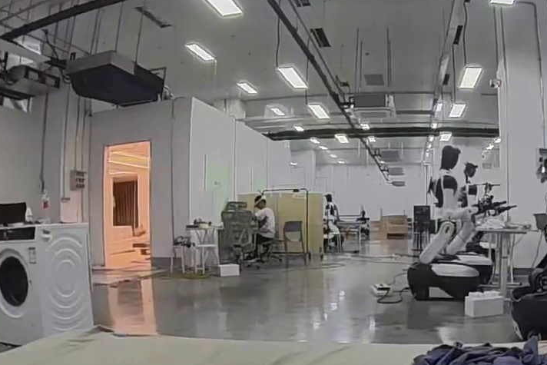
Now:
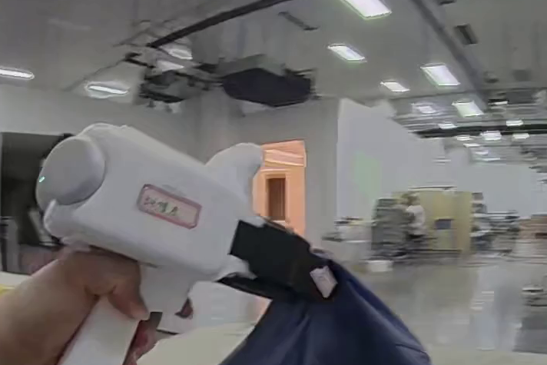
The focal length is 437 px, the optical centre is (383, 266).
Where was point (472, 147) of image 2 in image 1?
[321, 150]
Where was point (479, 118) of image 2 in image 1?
[329, 121]
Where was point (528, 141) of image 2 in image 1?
[378, 144]
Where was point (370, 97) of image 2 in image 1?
[221, 98]
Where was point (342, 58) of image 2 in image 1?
[195, 57]
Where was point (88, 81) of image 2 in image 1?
out of view
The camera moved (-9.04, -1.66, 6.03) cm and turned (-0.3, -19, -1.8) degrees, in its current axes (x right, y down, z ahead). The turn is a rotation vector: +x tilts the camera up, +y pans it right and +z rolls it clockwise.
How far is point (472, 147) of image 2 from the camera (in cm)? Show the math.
Same point in image 1: (321, 150)
Lens distortion: small
Corrected for the turn = (321, 150) rotated by (0.3, 19, 1.8) degrees = (471, 147)
Shift in x = 471 - 472 = -1 px, too small to triangulate
Estimated depth ≈ 834.1 cm
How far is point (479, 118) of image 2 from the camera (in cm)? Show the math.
Same point in image 1: (329, 121)
Lens distortion: too large to triangulate
Estimated depth ≈ 823.4 cm
